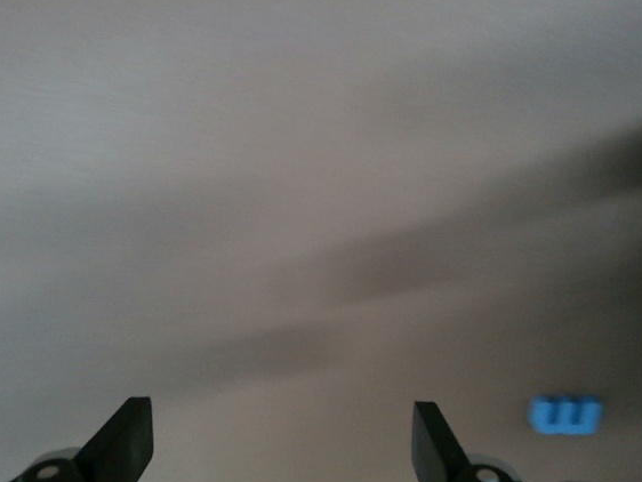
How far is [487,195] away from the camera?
232 millimetres

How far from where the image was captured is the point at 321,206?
23.5 centimetres

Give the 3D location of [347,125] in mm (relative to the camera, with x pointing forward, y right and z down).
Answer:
(222, 13, -57)

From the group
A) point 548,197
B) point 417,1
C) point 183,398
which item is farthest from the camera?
point 183,398

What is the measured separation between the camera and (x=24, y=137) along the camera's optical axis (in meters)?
0.23

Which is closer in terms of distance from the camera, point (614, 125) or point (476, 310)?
point (614, 125)

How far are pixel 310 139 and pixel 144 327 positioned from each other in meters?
0.15

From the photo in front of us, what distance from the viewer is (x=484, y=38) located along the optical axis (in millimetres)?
209

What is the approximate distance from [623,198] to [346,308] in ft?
0.51

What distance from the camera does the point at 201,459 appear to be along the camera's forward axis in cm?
28.9

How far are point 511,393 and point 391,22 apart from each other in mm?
221

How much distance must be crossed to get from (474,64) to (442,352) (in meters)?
0.16

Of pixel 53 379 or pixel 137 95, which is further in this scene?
pixel 53 379

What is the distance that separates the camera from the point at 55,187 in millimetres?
233

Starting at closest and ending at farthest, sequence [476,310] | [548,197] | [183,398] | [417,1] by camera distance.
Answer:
1. [417,1]
2. [548,197]
3. [476,310]
4. [183,398]

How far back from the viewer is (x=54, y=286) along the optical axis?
25.1 centimetres

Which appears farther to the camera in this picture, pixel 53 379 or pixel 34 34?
pixel 53 379

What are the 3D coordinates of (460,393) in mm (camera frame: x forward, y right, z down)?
(270, 86, 94)

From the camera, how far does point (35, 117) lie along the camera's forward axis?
22.2 centimetres

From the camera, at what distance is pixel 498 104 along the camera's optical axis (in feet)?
0.71

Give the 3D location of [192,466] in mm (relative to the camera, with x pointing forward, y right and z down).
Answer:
(291, -87, 152)

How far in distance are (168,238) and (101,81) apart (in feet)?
0.28

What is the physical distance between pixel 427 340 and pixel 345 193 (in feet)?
0.33
